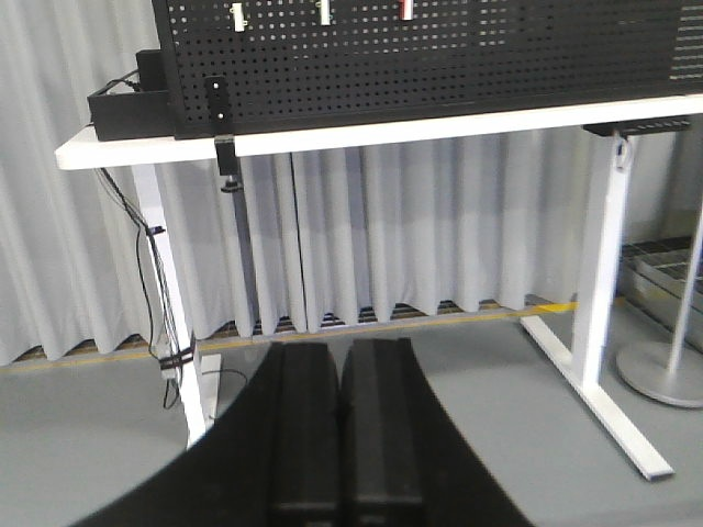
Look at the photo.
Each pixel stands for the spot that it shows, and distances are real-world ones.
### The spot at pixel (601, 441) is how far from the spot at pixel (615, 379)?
0.27 m

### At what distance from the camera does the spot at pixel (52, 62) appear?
1.47 m

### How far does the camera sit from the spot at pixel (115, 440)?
1.42 m

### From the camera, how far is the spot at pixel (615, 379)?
1.55 m

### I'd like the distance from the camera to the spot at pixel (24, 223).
1.60 m

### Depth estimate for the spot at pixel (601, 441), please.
1.34 m

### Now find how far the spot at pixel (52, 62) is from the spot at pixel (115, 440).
1.03 m

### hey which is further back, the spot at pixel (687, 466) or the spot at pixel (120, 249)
The spot at pixel (120, 249)

